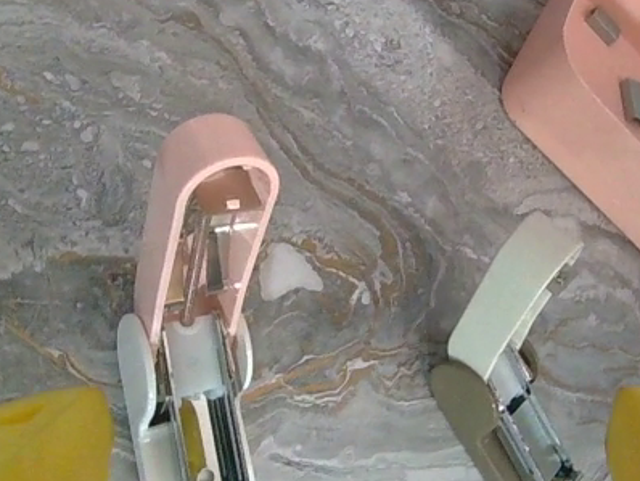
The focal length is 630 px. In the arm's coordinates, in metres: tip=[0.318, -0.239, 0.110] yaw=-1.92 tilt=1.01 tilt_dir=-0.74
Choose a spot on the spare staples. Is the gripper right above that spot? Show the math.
Spare staples: pixel (635, 98)
Spot straight below the gripper: (198, 448)
Gap right in the image ≈ 0.214 m
Gap up in the image ≈ 0.175 m
Image right, in the arm's axes = (cos(yaw), sin(yaw)) = (cos(-1.92), sin(-1.92)) = (-0.342, -0.940)
Image up, in the arm's axes = (-sin(yaw), cos(yaw)) = (0.940, -0.342)
Move = gap right * image right + gap up * image up = 0.214 * (-0.342, -0.940) + 0.175 * (0.940, -0.342) = (0.091, -0.261) m
New position = tip + move = (0.318, -0.239) + (0.091, -0.261) = (0.409, -0.500) m
Length of the move = sqrt(0.091^2 + (-0.261)^2) = 0.276 m
Lined up (within 0.02 m)? 0.276 >= 0.02, so no
